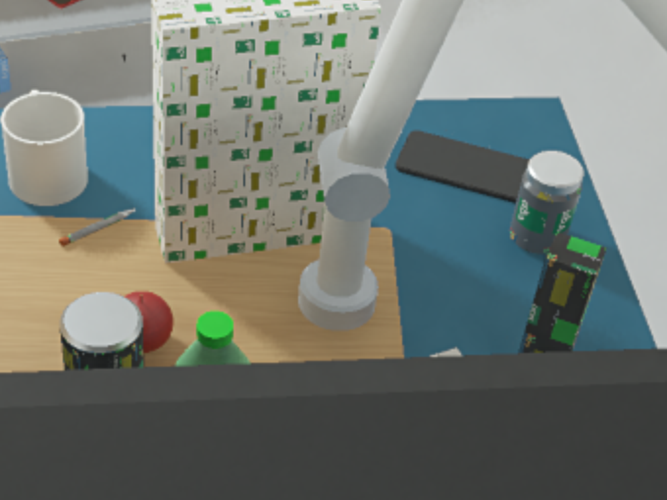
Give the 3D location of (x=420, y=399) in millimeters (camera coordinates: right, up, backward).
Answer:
(39, -66, -587)

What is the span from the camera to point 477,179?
1504 mm

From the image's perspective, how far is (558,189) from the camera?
1.368 m

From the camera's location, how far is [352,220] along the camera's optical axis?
1230 millimetres

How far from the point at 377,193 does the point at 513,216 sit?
0.273 m

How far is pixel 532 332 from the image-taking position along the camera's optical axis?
1221 mm

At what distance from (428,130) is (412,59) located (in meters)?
0.453

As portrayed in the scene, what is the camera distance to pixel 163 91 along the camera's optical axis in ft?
4.011

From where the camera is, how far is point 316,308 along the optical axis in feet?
4.304

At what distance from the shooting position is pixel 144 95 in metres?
2.761

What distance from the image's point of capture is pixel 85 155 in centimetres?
143.3

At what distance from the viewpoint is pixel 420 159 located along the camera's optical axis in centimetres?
152.1

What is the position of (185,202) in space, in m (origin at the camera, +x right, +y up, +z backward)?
(-0.149, 0.048, -1.326)

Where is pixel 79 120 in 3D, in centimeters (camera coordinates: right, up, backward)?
(-27.4, 14.0, -142.3)
